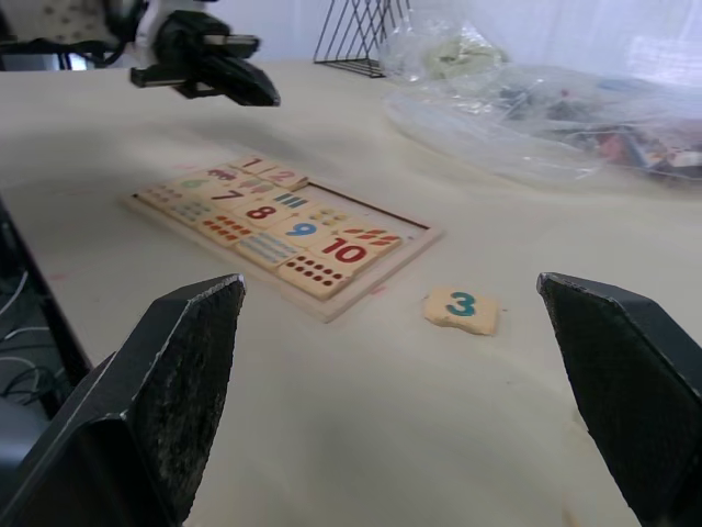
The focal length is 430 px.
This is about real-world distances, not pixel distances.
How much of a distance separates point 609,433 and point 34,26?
437 mm

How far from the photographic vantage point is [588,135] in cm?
46.4

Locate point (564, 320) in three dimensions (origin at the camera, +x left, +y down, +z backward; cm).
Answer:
(-4.5, 1.2, -9.0)

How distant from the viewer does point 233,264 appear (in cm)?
24.8

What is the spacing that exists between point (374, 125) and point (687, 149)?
0.32 metres

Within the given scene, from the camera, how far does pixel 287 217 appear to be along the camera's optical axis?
29.4cm

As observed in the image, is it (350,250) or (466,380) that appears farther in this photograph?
(350,250)

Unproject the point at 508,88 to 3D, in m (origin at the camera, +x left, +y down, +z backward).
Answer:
(-0.230, -0.257, -0.624)

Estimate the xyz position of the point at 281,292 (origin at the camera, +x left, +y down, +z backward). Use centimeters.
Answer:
(3.8, 1.6, -22.9)

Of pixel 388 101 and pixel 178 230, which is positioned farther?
pixel 388 101

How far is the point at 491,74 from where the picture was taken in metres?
0.64

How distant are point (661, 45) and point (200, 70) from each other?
70.2 centimetres

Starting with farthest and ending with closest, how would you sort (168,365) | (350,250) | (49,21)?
(49,21) → (350,250) → (168,365)

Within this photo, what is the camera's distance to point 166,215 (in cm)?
29.1

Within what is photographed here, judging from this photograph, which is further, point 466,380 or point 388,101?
point 388,101

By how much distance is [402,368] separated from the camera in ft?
0.62

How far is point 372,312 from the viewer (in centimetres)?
22.2

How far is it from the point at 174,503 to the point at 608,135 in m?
0.52

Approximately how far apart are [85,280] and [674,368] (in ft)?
0.83

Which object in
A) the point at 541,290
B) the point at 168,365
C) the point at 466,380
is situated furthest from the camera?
the point at 466,380

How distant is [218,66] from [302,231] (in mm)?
156

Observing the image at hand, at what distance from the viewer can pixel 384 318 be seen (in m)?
0.22

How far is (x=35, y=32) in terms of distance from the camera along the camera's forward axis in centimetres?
32.7
